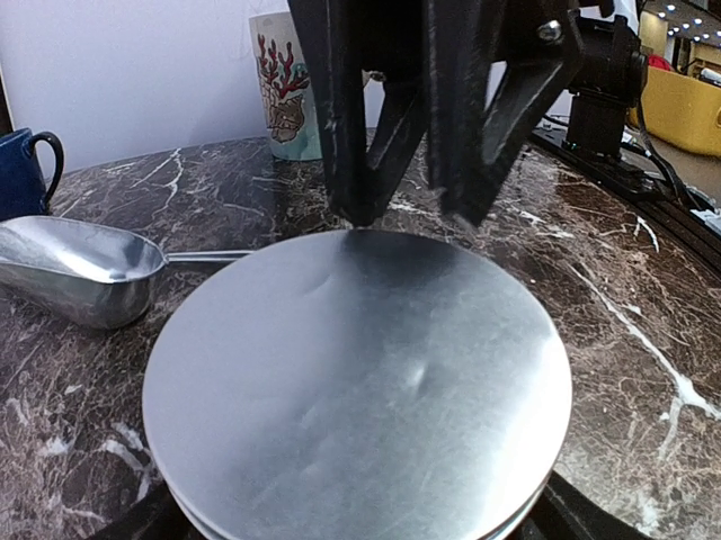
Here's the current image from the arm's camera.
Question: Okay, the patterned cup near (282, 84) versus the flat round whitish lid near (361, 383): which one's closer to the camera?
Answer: The flat round whitish lid, by the look of it.

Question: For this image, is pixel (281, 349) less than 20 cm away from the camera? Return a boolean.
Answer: True

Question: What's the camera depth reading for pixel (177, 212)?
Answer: Estimated at 26 cm.

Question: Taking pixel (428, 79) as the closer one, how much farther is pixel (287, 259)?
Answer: 2 cm.

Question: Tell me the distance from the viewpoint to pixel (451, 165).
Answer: Estimated at 7 cm.

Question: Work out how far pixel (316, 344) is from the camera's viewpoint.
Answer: Estimated at 7 cm.

